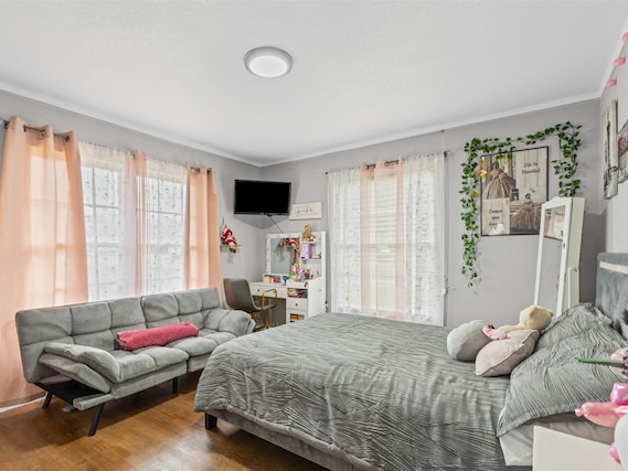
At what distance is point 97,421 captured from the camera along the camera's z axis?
2.41 m

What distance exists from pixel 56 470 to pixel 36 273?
1.66 m

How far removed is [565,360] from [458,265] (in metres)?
2.37

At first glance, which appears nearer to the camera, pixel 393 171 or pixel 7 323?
pixel 7 323

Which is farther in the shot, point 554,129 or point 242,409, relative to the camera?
point 554,129

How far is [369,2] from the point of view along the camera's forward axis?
1.88m

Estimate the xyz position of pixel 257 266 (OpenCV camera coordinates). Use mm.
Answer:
(-883, 482, 5347)

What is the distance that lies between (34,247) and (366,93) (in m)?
3.17

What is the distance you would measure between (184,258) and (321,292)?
1829 millimetres

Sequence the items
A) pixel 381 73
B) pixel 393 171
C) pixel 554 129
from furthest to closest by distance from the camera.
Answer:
1. pixel 393 171
2. pixel 554 129
3. pixel 381 73

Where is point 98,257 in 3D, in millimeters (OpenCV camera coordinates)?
(-2149, 220, 3358)

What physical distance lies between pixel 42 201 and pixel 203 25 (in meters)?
2.18

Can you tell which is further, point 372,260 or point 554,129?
point 372,260

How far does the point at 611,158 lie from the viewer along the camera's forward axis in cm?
254

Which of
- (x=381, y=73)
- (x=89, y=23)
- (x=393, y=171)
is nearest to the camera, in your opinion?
(x=89, y=23)

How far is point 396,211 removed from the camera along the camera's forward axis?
414 centimetres

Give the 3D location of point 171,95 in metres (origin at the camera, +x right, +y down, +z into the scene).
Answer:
(-1.24, -1.22, 2.96)

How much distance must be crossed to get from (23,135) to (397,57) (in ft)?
10.1

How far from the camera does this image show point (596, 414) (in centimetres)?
102

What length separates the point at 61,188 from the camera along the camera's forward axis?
308cm

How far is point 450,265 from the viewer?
3832 millimetres

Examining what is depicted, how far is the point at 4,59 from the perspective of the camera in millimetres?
2346

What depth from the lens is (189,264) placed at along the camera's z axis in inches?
165
